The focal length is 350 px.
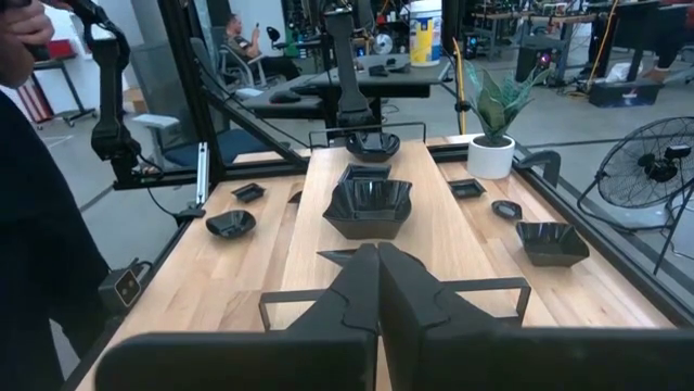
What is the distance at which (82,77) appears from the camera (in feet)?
15.843

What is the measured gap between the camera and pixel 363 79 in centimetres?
116.4

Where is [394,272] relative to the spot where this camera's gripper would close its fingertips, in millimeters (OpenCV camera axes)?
(1, -1, -24)

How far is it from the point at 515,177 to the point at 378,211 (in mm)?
522

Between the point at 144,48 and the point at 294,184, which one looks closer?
the point at 294,184

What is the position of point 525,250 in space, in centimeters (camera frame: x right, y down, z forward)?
(27.6, 7.8, 53.5)

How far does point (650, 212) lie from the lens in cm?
200.5

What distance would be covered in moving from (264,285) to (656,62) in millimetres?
4898

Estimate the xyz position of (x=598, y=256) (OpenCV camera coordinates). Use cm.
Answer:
(38.8, 8.8, 53.3)

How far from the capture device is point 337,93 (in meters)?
1.199

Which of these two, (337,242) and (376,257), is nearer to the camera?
(376,257)

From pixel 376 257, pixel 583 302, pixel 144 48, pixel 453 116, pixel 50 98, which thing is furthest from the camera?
pixel 50 98

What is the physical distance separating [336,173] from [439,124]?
286.8cm

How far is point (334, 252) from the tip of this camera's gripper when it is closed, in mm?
224

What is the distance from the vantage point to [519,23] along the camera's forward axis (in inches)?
208.42

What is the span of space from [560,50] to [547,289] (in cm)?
490.5

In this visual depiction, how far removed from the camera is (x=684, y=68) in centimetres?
394.8

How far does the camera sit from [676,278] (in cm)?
157.3

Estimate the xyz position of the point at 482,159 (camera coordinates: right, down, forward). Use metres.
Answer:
(0.303, -0.087, 0.772)

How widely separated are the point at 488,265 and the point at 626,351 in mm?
312

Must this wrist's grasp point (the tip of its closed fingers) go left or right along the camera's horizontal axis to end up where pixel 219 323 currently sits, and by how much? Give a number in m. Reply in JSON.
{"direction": "left", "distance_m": 0.184}

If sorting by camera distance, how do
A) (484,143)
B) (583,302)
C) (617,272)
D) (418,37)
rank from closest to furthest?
(583,302) → (617,272) → (484,143) → (418,37)

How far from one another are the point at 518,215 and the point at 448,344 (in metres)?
0.652

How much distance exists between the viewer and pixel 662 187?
1.858 metres

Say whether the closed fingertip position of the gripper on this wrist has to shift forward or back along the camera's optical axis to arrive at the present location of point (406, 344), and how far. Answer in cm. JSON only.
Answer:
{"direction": "back", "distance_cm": 3.5}

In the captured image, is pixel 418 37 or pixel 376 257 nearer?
pixel 376 257

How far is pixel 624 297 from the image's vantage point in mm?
462
